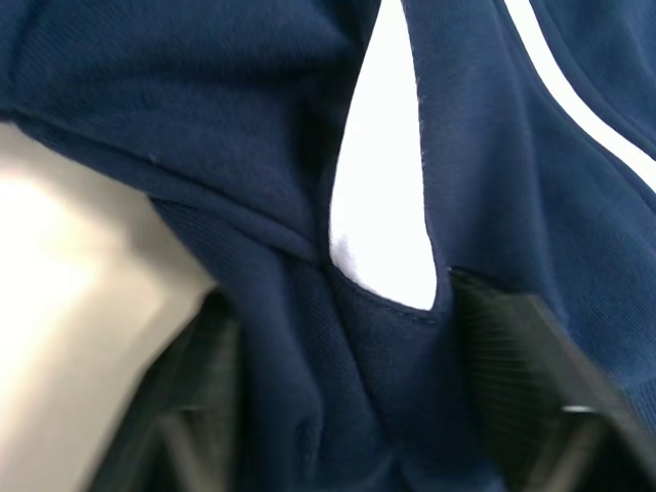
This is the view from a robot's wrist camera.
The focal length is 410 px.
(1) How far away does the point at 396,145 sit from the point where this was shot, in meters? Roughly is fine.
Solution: It's 0.08 m away.
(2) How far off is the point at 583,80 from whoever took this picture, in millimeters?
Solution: It's about 116 mm away.
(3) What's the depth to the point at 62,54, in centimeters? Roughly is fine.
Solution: The point at 62,54 sits about 6 cm away.
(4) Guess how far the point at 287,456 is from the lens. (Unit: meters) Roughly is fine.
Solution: That's 0.07 m.
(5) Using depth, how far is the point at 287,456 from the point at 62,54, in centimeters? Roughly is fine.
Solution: Roughly 8 cm.
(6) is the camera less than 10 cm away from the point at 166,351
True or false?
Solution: True
